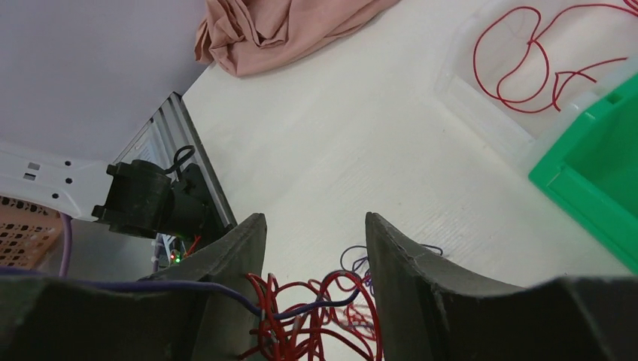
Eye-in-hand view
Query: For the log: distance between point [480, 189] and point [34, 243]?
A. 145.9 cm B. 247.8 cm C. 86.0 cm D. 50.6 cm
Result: C
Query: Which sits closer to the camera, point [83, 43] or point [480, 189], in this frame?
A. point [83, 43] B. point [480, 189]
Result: B
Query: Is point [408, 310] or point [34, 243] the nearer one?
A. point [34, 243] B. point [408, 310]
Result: B
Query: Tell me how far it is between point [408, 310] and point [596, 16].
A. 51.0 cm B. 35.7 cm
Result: B
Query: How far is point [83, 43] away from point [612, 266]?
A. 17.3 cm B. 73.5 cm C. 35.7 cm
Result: B
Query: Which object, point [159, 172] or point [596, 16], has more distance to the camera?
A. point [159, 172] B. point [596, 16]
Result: A
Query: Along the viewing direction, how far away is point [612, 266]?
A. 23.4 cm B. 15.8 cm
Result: A
